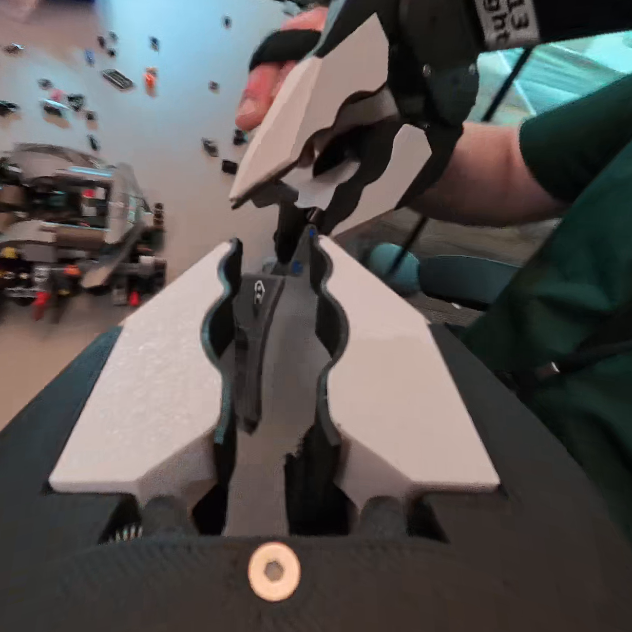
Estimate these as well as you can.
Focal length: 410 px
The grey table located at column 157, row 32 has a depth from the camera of 47.6 cm.
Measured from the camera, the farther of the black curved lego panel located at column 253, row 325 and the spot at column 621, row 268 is the spot at column 621, row 268.
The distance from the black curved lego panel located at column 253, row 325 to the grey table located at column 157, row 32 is 51.7 cm.
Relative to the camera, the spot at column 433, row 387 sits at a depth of 8.2 cm.
